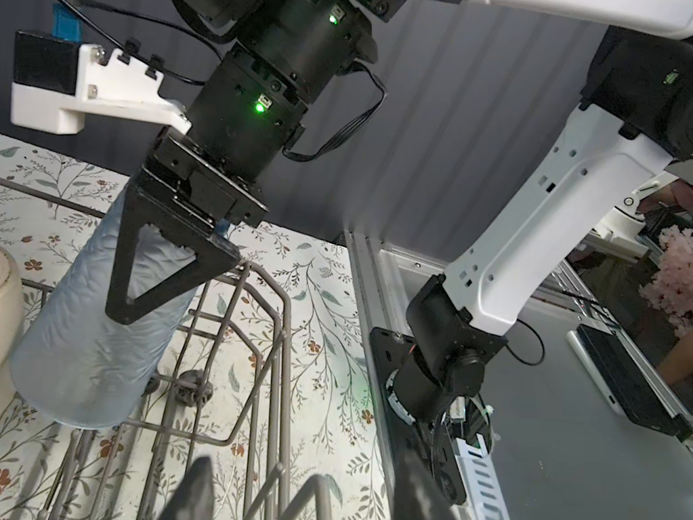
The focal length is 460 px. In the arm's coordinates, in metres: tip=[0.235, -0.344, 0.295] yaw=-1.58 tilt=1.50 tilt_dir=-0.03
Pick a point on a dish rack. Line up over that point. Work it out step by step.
Dish rack: at (177, 389)
Going straight down, the gripper lands: below the image
Error right in the image: about -0.027 m
Error up in the image: about 0.226 m
Image right, in the arm's axes = (cos(yaw), sin(yaw)) = (cos(-1.58), sin(-1.58)) = (-0.009, -1.000)
Image up, in the arm's axes = (-sin(yaw), cos(yaw)) = (1.000, -0.009)
Move = error right * image right + error up * image up = -0.027 * (-0.009, -1.000) + 0.226 * (1.000, -0.009) = (0.226, 0.025) m
Target = tip + move = (0.235, -0.344) + (0.226, 0.025) = (0.461, -0.319) m
Length of the move = sqrt(0.226^2 + 0.025^2) = 0.227 m
Lined up before the move (within 0.02 m)? 0.227 >= 0.02, so no
